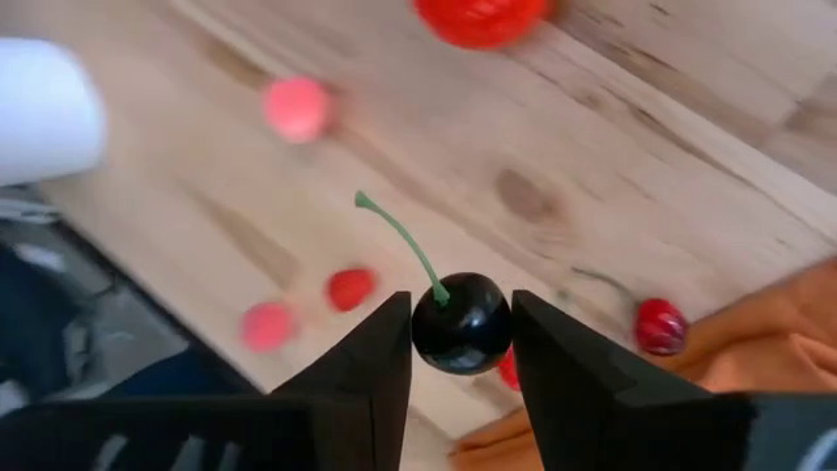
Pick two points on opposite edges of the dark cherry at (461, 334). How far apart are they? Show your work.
Physical size ~ 2.6 cm
Endpoints: (461, 272), (461, 374)
Size in pixels = 374 - 272 = 102 px
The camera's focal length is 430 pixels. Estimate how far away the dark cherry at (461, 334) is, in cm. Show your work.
Depth = focal length * physical size / size in pixels = 430 * 2.6 / 102 = 11.0 cm
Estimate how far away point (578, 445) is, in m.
0.068
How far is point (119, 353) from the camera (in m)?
1.469
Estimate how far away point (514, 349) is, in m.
0.098
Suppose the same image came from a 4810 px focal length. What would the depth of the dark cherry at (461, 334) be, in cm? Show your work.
Depth = focal length * physical size / size in pixels = 4810 * 2.6 / 102 = 122.6 cm
